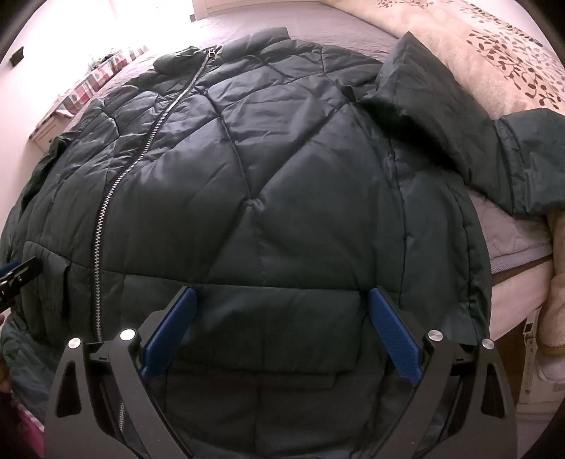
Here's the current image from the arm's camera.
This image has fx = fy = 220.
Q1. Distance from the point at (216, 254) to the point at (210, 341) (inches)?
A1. I'd say 1.8 inches.

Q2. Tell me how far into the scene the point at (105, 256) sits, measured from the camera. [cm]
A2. Close to 10.5 centimeters.

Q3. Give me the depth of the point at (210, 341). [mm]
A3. Looks like 94 millimeters.

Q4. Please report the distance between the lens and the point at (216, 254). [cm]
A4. Around 10.9 centimeters.

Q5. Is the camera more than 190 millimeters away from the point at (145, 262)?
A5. No

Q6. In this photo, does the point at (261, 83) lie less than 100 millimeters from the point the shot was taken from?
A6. No

